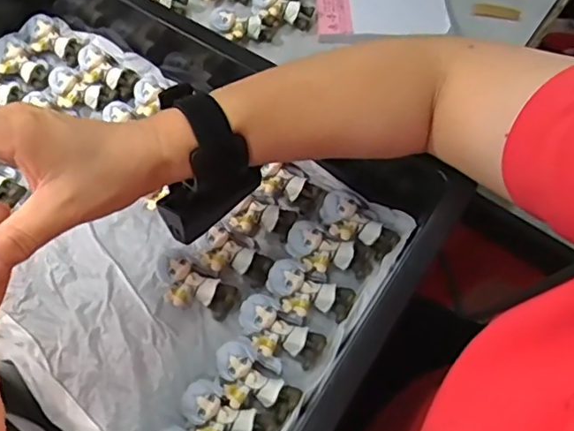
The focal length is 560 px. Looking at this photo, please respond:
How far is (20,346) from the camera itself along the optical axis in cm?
37.7

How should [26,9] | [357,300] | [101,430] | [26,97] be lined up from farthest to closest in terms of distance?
[26,9]
[26,97]
[357,300]
[101,430]

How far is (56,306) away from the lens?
39.9 centimetres

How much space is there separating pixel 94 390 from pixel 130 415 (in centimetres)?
3.0

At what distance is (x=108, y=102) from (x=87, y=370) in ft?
0.731

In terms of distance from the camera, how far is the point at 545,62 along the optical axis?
0.309m

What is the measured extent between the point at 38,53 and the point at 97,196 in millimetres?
283

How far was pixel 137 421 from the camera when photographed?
0.368 metres

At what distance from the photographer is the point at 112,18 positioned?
0.513 meters

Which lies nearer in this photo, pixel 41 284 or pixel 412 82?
pixel 412 82

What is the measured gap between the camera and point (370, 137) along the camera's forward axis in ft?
1.132

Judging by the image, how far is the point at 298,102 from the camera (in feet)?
1.056

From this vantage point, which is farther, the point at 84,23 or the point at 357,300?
the point at 84,23

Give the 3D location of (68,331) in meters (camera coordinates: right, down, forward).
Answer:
(-0.154, 0.082, 0.386)

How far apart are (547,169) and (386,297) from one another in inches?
4.37

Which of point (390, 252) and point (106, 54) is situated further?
point (106, 54)

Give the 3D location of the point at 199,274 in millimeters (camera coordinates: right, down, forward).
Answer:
(-64, 42, 401)

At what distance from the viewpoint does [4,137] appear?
251mm

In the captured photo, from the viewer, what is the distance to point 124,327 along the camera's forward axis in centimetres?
39.3

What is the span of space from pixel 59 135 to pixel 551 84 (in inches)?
9.63

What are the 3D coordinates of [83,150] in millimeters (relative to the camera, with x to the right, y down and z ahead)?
(-101, -32, 270)

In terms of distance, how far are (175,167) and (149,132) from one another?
24mm

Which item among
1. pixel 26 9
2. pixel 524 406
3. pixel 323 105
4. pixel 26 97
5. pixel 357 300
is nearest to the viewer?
pixel 524 406
